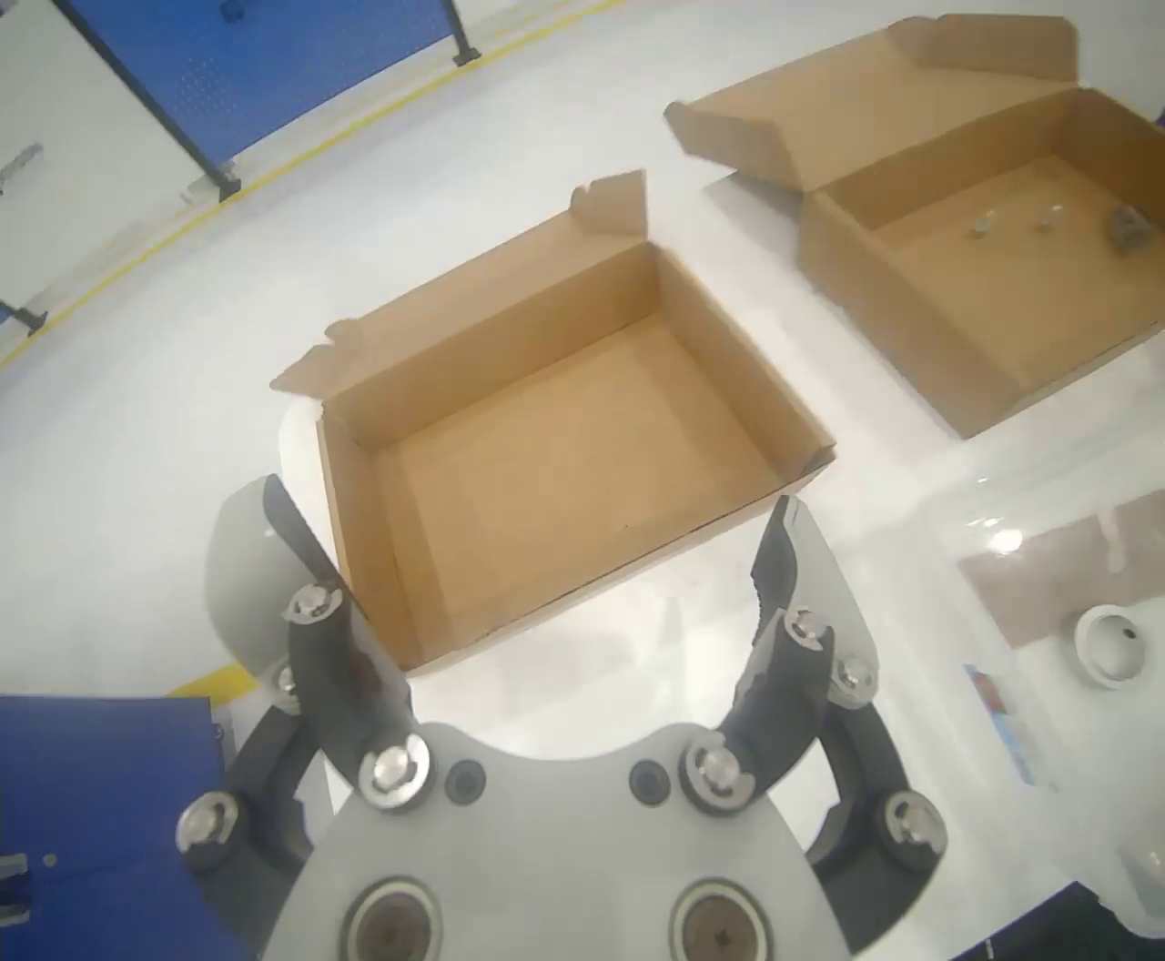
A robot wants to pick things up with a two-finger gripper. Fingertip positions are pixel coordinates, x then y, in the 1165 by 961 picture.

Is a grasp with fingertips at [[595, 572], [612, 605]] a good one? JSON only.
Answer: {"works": true}

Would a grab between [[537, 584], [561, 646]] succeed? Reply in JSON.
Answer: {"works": true}

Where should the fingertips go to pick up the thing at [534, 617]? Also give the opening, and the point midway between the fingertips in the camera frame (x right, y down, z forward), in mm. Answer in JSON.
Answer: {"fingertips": [[569, 582], [584, 618]], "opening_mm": 25, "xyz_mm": [8, 81, 292]}

